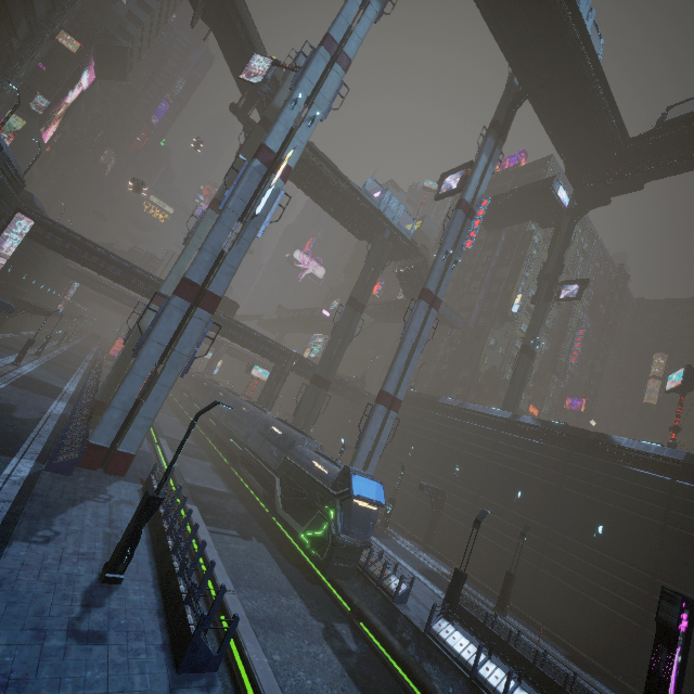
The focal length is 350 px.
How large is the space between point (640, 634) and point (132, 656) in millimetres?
26873

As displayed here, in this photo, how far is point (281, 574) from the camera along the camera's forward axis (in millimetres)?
16953

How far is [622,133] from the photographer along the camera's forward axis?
3297 cm

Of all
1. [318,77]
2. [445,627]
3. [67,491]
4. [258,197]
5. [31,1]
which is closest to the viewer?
[67,491]

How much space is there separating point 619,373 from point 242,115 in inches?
3560

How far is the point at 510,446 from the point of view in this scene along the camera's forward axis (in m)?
30.5

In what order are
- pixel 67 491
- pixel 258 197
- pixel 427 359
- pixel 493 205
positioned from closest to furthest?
1. pixel 67 491
2. pixel 258 197
3. pixel 493 205
4. pixel 427 359

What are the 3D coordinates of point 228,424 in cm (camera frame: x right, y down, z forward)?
(-1227, 801, 3584)

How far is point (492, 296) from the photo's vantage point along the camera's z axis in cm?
5453

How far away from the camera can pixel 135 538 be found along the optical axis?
32.8 feet

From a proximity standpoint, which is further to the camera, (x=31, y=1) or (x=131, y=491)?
(x=31, y=1)

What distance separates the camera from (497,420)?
32.9m

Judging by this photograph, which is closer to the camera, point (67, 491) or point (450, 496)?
point (67, 491)

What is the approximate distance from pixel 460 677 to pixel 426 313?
21738 mm

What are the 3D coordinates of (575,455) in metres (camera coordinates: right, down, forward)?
(17.44, 8.33, 26.52)

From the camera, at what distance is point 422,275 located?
45281mm

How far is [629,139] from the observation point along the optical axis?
33188 mm

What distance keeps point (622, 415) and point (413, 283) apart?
6237 cm

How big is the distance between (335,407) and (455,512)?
81.0ft

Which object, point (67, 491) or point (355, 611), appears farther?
point (355, 611)

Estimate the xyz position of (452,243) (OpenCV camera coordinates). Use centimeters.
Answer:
(894, -875, 2933)

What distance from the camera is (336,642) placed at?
44.6 feet

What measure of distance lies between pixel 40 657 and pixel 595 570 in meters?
28.7
